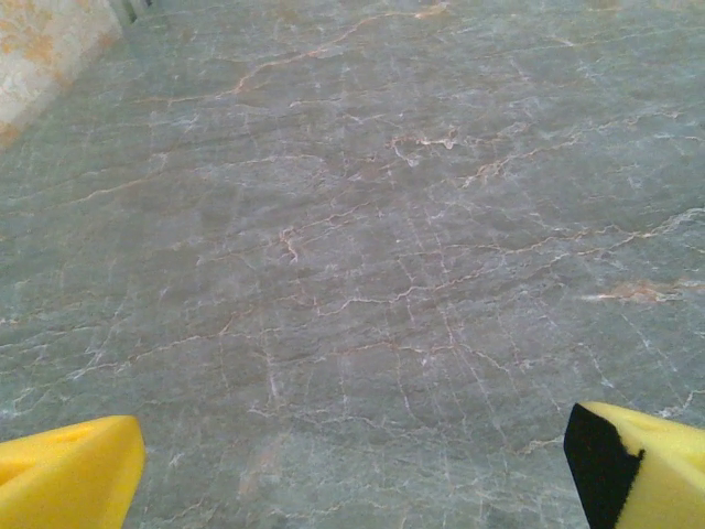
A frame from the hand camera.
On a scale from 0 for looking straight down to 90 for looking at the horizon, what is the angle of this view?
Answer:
38°
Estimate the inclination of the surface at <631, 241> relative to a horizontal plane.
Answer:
0°
